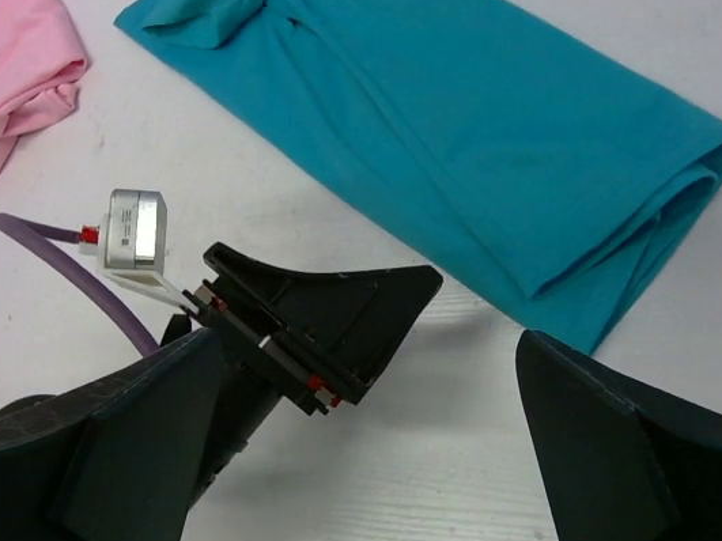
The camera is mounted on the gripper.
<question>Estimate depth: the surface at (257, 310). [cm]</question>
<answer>That's 25.6 cm.</answer>
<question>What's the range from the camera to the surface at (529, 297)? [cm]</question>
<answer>Somewhere near 33.8 cm.</answer>
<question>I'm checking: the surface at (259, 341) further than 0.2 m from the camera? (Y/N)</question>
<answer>Y</answer>
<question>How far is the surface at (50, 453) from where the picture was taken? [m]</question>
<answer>The surface at (50, 453) sits about 0.073 m away.</answer>
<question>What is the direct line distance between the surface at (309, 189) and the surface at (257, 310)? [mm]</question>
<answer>roughly 203 mm</answer>
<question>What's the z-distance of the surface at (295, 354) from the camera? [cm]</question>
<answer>The depth is 25.0 cm.</answer>
